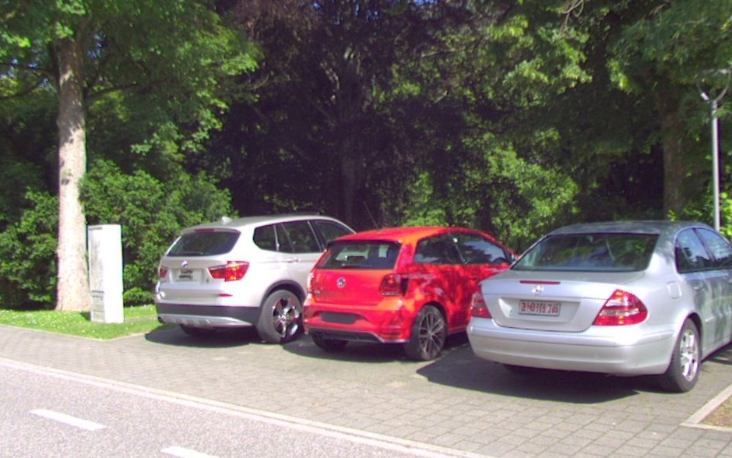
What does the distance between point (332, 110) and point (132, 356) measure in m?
26.2

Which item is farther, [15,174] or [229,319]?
[15,174]

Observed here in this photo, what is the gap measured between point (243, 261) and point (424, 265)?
8.25 feet

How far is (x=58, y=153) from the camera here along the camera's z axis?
18915mm

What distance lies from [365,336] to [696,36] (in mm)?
4280

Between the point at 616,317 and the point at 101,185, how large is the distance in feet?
46.5

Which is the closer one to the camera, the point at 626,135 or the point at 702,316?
the point at 702,316

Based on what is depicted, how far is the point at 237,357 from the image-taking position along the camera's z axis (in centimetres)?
954

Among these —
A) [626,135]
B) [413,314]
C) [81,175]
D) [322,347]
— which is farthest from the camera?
[81,175]

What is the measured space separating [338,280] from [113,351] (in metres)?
3.84

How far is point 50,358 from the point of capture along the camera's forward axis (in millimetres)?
10235

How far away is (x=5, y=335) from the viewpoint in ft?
42.2

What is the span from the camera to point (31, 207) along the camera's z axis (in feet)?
59.9

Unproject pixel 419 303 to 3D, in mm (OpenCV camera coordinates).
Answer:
(570, 785, 8418)

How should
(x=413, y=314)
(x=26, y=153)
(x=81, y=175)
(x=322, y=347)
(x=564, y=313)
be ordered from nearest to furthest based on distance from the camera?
(x=564, y=313)
(x=413, y=314)
(x=322, y=347)
(x=81, y=175)
(x=26, y=153)

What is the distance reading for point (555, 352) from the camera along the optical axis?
6.35m

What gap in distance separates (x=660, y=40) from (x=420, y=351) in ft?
12.7

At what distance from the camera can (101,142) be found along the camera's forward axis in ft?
91.8

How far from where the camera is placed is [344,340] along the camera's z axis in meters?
8.59

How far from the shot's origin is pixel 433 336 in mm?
8665

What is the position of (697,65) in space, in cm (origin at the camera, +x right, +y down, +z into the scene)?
(570, -273, 1351)

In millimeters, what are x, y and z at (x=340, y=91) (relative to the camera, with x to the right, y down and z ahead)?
(-1141, -5866, 34136)

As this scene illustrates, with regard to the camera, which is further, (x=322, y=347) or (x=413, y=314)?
(x=322, y=347)
